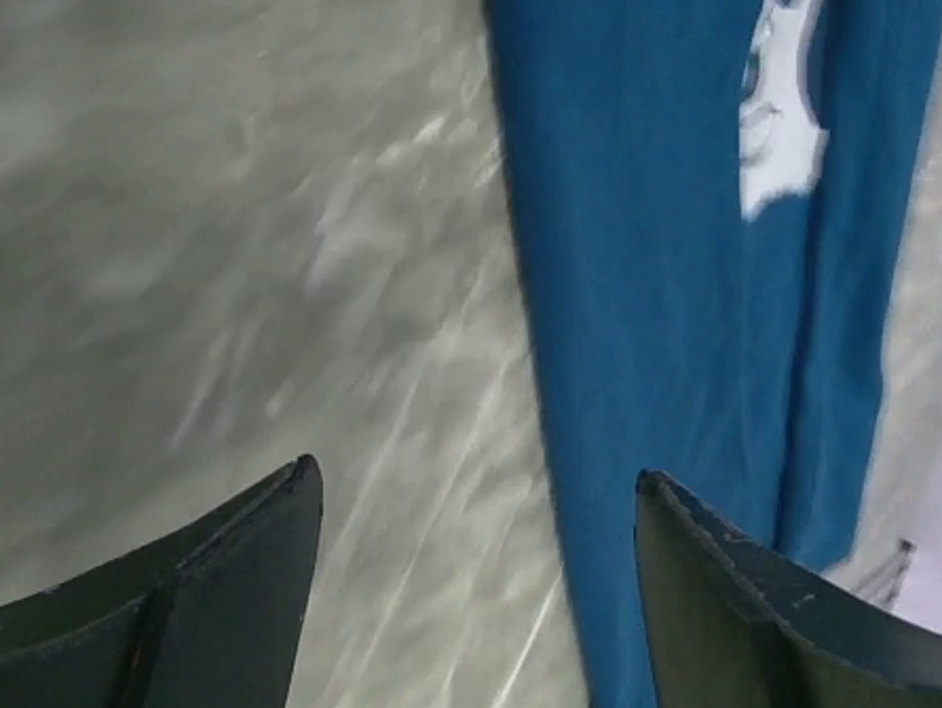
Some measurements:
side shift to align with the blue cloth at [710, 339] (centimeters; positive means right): +8
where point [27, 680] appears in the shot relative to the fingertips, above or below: below
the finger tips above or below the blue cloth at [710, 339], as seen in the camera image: below
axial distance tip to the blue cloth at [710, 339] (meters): 0.12
